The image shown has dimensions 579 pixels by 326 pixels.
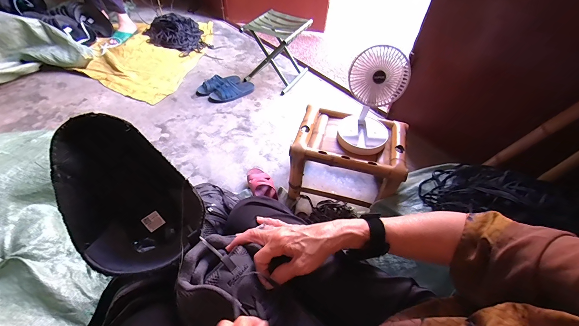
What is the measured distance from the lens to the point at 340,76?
5.345 feet

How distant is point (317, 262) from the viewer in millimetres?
340

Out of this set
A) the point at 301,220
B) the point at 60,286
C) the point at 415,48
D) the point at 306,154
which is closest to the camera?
the point at 301,220

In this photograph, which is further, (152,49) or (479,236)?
(152,49)

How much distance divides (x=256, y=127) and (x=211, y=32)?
3.700 feet

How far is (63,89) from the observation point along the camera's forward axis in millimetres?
1409

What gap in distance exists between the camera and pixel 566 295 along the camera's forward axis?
24.2 centimetres

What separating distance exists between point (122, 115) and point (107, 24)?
1.060m

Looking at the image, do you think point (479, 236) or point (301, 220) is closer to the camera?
point (479, 236)

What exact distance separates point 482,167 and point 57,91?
194.3 cm

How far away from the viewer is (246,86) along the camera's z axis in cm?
145.8

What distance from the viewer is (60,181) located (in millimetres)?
329

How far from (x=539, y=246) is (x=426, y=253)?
115mm

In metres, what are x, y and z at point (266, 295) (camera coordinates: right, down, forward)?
(-0.031, 0.179, 0.357)

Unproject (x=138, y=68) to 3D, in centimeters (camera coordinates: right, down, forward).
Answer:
(-90.1, -56.4, 158.1)

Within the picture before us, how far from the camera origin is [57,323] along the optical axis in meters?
0.558

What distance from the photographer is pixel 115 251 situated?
1.268ft

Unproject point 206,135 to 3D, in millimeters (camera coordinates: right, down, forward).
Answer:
(-385, -128, 1226)

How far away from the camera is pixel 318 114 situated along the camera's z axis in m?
0.959

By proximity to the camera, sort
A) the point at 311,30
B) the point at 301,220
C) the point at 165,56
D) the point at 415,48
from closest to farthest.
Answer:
1. the point at 301,220
2. the point at 415,48
3. the point at 165,56
4. the point at 311,30

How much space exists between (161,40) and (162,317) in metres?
1.866

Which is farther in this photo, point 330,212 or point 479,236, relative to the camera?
point 330,212

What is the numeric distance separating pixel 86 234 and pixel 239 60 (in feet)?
5.079
